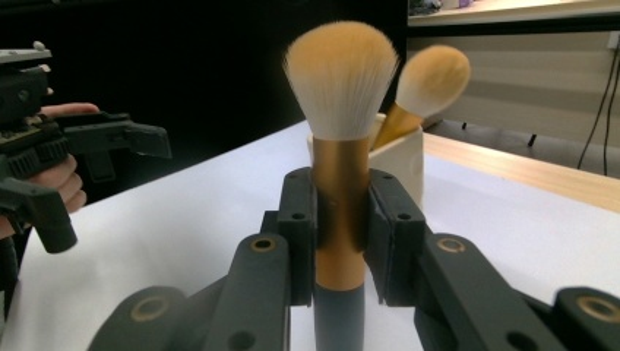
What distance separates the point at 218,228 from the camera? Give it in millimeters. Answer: 373 millimeters
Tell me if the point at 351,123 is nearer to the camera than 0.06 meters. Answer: no
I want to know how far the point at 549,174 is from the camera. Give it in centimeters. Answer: 39.1 centimeters
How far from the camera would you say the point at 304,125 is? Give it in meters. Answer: 0.635 meters
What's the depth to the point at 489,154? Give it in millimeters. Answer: 457 millimeters
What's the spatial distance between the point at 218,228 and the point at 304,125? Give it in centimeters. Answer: 32.3 centimeters
